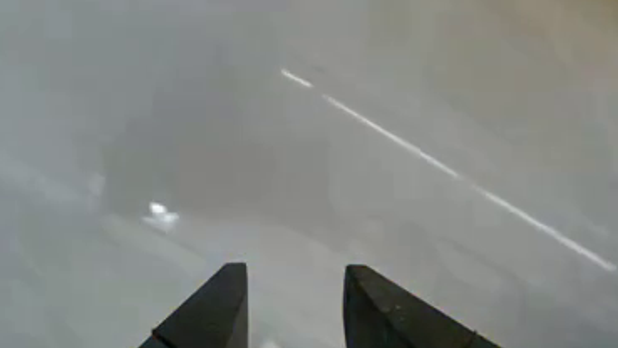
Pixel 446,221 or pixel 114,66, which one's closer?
Pixel 114,66 is closest.
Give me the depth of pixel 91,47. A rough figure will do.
222 mm.
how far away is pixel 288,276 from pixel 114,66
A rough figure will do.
Roughly 119 mm.
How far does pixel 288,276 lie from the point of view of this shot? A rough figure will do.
247 mm, roughly.
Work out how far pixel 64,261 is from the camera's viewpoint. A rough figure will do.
Depth: 228 mm.
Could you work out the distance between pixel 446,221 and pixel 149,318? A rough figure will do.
It comes to 143 mm.
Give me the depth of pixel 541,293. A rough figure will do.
Its depth is about 272 mm.
